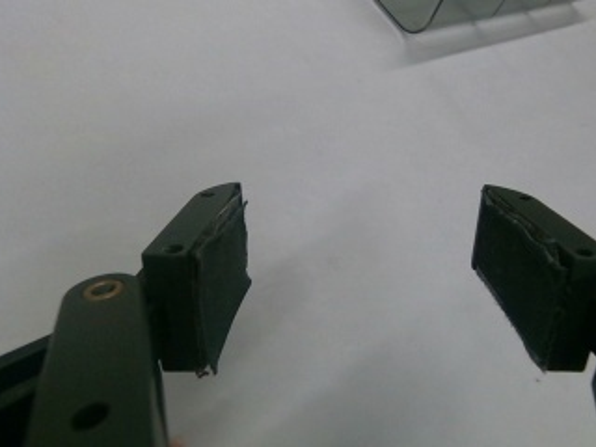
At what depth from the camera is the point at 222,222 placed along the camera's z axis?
0.088 meters

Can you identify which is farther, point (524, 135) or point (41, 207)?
point (524, 135)

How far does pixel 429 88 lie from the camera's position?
206 mm

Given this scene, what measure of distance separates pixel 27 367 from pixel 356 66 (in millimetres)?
182

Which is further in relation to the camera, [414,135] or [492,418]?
[414,135]

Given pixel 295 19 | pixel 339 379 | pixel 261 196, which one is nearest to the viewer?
pixel 339 379

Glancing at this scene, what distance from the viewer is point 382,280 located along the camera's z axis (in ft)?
0.478

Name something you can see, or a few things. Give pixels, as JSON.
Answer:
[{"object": "box", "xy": [425, 12]}]

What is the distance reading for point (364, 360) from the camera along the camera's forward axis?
130mm

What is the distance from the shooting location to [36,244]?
125 mm

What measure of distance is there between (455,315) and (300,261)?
0.061 metres

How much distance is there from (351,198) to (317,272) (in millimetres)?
36

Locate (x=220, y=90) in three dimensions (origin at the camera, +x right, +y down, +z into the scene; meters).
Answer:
(-0.032, -0.055, 0.171)

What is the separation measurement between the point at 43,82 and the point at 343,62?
0.414ft

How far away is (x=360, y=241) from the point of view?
0.496 ft

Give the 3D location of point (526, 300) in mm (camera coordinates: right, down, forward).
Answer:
(48, 16, 81)

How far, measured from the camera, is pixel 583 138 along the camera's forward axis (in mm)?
220

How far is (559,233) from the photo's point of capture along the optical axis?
0.076 m
